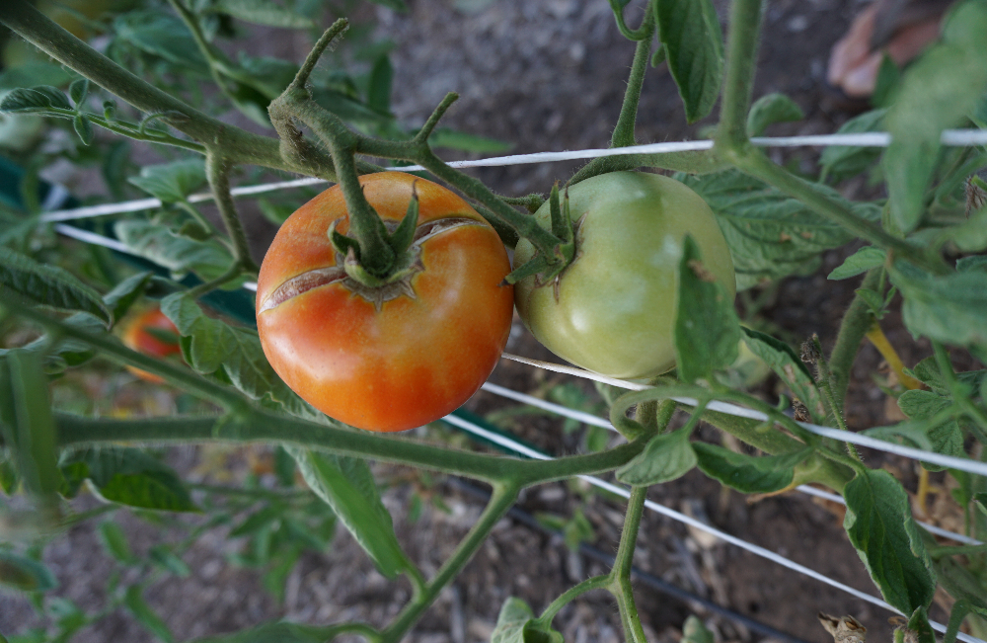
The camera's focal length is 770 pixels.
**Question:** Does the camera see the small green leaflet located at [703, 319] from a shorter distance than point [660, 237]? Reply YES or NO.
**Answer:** YES

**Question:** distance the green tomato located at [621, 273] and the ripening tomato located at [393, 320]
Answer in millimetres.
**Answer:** 67

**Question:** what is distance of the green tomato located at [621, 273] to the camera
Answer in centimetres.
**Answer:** 21.8

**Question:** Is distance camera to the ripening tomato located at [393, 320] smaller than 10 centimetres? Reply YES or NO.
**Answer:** NO

